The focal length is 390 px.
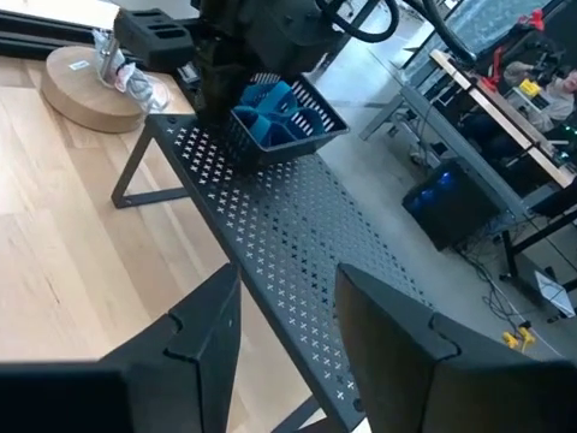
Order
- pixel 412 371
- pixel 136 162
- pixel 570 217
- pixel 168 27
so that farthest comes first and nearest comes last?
pixel 570 217 > pixel 136 162 > pixel 168 27 > pixel 412 371

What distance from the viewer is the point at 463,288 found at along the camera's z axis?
299.6 cm

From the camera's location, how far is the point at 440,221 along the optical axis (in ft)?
10.378

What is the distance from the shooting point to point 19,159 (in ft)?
1.320

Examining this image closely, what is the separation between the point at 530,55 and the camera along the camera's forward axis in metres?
3.077

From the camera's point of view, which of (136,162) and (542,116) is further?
(542,116)

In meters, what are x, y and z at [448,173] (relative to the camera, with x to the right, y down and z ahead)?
(1.214, -0.326, 3.071)

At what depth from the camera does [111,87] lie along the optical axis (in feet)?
1.667

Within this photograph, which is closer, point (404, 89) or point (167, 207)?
point (167, 207)

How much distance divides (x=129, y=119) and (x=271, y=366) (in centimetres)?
36.2

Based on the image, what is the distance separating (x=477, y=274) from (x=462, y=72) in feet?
5.335

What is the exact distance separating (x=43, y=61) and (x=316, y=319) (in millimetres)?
504

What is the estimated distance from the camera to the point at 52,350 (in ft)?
1.041

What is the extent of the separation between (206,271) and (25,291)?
191mm

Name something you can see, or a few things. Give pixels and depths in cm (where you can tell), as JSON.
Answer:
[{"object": "wide black mesh stand", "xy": [283, 251]}, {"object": "basket", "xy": [284, 114], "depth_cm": 46.6}]

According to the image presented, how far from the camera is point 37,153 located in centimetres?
42.1

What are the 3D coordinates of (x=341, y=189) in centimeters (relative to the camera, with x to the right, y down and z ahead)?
(6.5, -3.3, 48.7)

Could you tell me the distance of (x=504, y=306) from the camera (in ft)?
10.476
